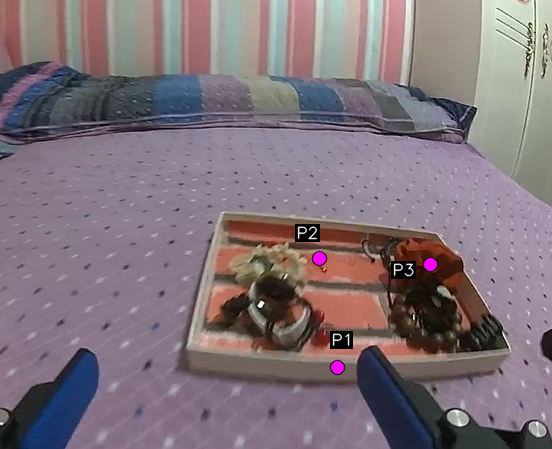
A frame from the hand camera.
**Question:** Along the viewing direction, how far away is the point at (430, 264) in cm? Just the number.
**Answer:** 36.3

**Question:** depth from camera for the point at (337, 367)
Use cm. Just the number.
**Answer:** 25.3

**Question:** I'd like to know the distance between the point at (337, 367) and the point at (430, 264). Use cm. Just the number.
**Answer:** 18.7

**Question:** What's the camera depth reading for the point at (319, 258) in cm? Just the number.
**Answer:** 43.2

